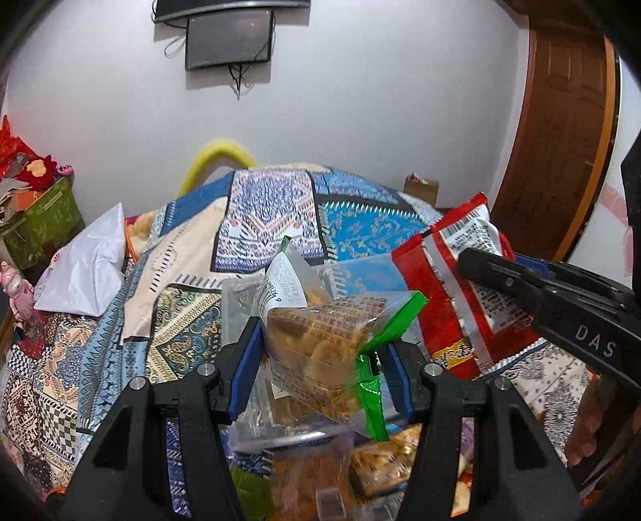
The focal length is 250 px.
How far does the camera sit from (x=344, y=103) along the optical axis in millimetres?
1097

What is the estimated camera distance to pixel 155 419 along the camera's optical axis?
0.168ft

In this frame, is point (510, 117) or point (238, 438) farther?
point (510, 117)

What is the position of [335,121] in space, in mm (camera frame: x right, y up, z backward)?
(73, 721, -1150)

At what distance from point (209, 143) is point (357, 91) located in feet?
2.644

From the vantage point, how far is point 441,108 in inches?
47.37

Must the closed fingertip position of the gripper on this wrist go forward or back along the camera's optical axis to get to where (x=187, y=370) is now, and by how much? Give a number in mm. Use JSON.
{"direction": "forward", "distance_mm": 101}

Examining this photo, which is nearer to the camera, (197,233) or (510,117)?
(197,233)

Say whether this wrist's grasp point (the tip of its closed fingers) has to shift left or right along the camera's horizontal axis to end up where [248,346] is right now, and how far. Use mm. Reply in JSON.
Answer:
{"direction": "left", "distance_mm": 29}

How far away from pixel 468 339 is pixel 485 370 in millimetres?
25

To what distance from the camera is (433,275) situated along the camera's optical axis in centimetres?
14.7

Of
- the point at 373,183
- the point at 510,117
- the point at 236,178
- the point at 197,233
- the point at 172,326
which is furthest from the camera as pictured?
the point at 510,117

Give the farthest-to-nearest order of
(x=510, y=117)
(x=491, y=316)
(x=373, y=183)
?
(x=510, y=117), (x=373, y=183), (x=491, y=316)

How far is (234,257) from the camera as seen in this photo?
346 mm

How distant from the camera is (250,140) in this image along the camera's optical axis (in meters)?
1.107

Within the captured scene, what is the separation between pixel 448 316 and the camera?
130mm

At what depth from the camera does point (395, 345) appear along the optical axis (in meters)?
0.090

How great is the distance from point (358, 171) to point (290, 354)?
55.88 inches

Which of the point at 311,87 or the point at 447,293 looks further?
the point at 311,87

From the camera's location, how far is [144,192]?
3.520 ft

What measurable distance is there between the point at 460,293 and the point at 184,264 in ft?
1.123

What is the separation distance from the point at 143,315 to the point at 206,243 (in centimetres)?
14.7

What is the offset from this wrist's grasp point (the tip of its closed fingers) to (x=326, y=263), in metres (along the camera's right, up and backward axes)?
(0.007, 0.029, -0.215)

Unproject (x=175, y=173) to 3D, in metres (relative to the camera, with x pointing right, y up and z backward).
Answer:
(-0.773, 0.449, -1.081)

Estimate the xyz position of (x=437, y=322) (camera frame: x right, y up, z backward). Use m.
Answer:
(0.071, -0.039, -0.136)

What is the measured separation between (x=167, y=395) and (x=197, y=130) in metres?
1.276

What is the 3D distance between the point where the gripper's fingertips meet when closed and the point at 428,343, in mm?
70
